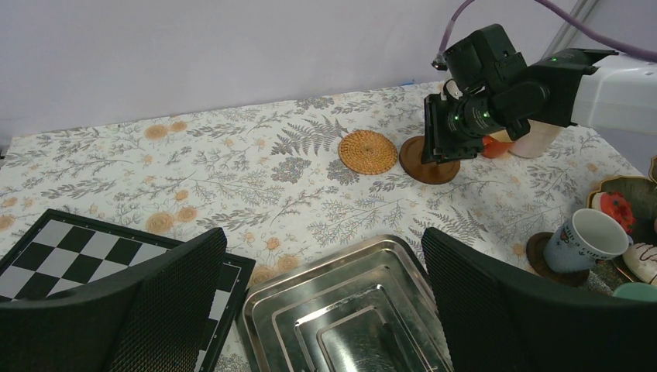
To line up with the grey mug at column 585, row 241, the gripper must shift right.
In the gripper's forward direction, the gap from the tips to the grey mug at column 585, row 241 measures 5.3 in.
